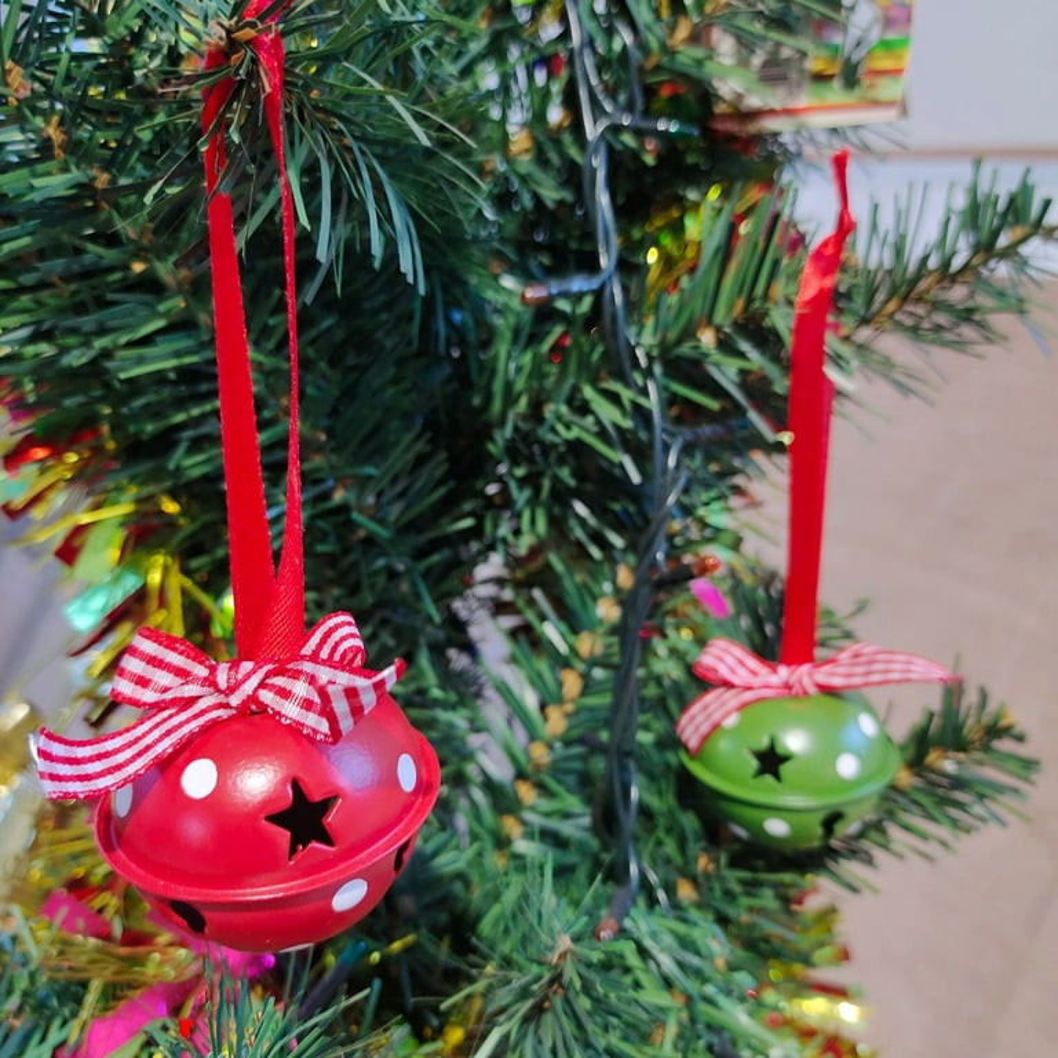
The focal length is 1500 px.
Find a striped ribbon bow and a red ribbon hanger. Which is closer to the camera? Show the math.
Striped ribbon bow: at (215, 699), depth: about 27.5 cm
Red ribbon hanger: at (805, 531), depth: about 34.2 cm
Comparison: 27.5 < 34.2
Answer: striped ribbon bow
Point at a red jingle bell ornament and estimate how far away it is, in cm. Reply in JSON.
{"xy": [255, 788], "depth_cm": 26.7}
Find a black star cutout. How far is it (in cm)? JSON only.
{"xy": [303, 820], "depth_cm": 27.0}
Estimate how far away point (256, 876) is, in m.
0.266
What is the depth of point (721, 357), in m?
0.366
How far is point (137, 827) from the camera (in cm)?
27.5
